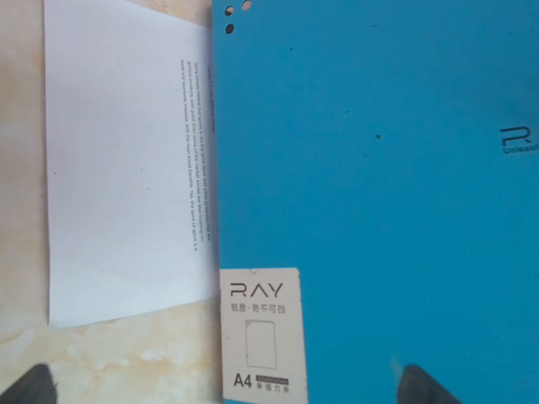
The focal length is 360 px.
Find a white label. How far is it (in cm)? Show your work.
Pixel: (262, 309)
Edge pixels: (222, 341), (303, 339)
Span in pixels = sqrt((303 - 222)^2 + (341 - 339)^2) = 81 px
True span: about 5.7 cm
Depth = focal length * true span / span in pixels = 360 * 5.7 / 81 = 25.3 cm
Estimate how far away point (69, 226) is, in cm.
21.7
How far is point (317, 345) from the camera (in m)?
0.22
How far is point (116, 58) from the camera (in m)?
0.25
